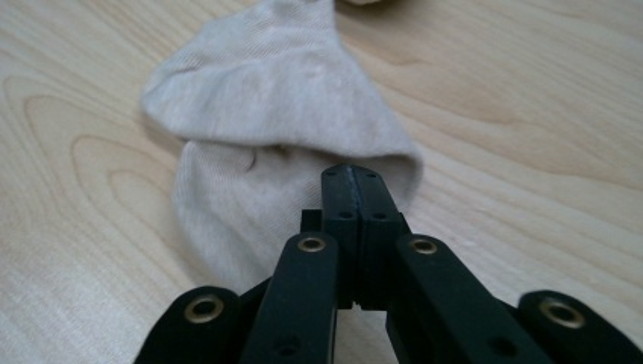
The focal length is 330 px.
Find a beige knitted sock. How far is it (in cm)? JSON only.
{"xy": [261, 93], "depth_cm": 11.1}
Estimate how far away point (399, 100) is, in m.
0.144
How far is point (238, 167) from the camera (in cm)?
10.1
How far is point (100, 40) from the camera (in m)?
0.146
